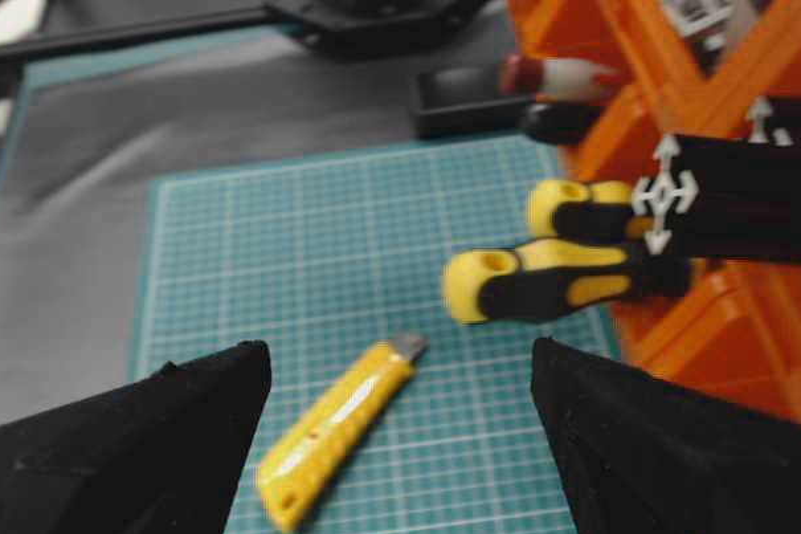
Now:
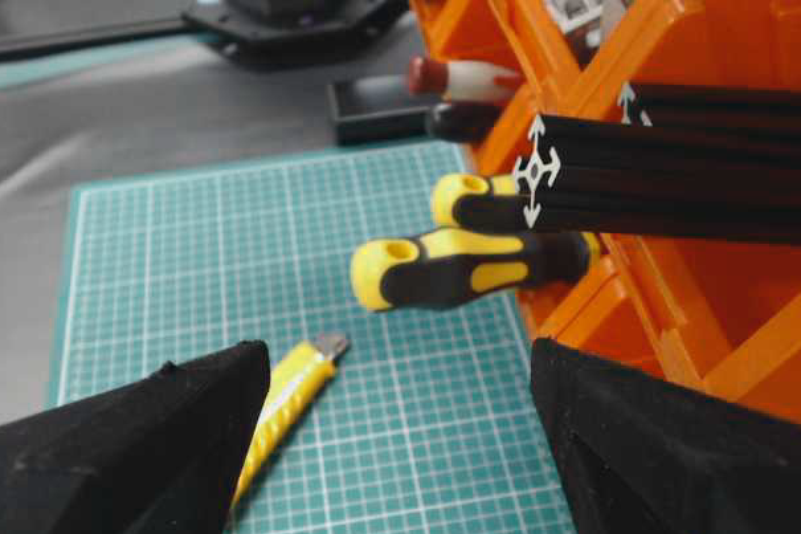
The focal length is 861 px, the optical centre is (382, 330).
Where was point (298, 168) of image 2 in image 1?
[377, 163]
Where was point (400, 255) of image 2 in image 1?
[497, 266]
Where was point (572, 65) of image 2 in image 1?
[695, 75]
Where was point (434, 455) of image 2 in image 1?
[515, 462]
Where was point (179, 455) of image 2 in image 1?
on the gripper
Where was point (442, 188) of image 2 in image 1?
[539, 195]
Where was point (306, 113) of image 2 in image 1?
[387, 105]
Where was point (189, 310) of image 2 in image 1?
[266, 306]
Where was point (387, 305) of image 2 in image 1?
[482, 317]
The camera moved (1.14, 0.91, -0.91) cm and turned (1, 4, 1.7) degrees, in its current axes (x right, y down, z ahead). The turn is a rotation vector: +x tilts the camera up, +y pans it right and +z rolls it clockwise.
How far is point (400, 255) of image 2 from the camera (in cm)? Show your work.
In image 1: (497, 266)
Lens distortion: small
Corrected for the turn = (497, 266) rotated by (-1, -4, -1.7) degrees = (434, 279)
Disparity in x = 434 - 400 = 34 px
Pixels from centre = 434 - 382 = 52 px
Depth = (focal length · move right - pixels from centre · move ahead) / disparity = (861 · 1.14 - 52 · (-0.91)) / 34 = (981.54 - (-47.32)) / 34 = 1028.86 / 34 = 30.3 cm
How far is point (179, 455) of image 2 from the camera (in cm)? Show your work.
In image 1: it moves with the camera, so can't triangulate
Estimated depth ≈ 9.4 cm
